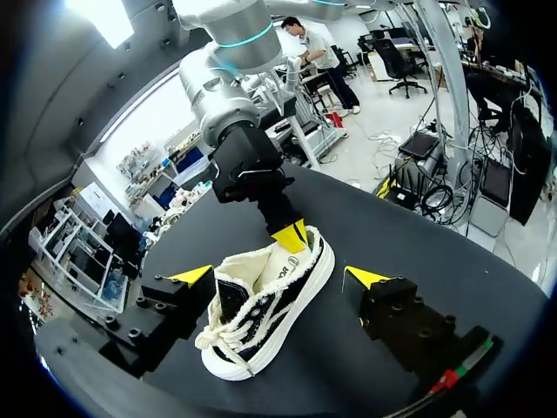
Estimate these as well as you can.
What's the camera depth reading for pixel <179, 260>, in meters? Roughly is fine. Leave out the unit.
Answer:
0.46
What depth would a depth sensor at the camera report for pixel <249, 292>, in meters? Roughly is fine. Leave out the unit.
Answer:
0.17
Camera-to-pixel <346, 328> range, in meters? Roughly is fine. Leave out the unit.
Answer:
0.17
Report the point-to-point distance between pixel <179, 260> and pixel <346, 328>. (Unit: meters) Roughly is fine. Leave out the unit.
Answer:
0.47
